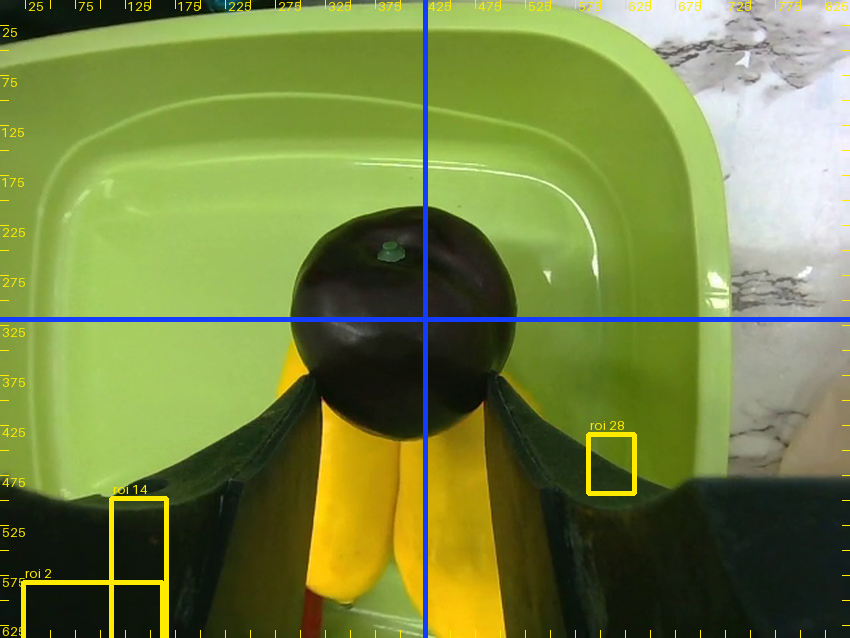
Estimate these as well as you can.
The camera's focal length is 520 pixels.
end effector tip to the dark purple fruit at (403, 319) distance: 33 mm
